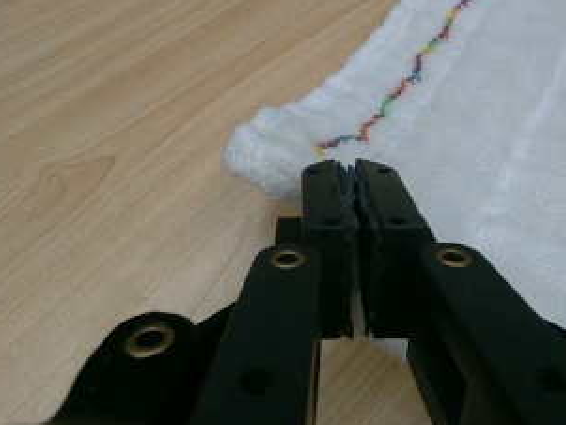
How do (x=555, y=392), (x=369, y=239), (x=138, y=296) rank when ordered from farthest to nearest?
(x=138, y=296)
(x=369, y=239)
(x=555, y=392)

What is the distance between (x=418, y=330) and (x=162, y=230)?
0.104m

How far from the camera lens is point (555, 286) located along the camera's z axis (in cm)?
12.1

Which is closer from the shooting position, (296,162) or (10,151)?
(296,162)

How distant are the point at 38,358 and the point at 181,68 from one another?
13.4 centimetres

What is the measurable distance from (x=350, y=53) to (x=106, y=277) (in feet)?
0.484

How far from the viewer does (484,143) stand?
162 millimetres

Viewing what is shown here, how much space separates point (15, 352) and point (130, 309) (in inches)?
1.41

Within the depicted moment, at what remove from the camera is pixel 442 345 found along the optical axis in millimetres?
71

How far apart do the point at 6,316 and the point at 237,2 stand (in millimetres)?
182

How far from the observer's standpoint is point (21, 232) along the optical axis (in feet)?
0.518

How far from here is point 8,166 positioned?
174mm

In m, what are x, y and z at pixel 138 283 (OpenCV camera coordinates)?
(-0.049, 0.024, 0.145)

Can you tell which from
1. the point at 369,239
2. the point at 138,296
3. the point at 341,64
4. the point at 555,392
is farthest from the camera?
the point at 341,64

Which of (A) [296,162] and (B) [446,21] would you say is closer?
(A) [296,162]

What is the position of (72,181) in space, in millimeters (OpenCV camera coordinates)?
(-83, -12, 169)

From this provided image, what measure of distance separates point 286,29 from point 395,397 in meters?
0.178

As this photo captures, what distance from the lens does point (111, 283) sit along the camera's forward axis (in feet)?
0.477

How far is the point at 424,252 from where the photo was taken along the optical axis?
7.7 cm

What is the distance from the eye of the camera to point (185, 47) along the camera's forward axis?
206mm

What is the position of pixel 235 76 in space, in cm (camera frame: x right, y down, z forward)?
(-2.2, -6.4, 19.4)

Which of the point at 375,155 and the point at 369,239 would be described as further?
the point at 375,155

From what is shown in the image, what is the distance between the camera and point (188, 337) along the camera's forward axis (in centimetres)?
6.3
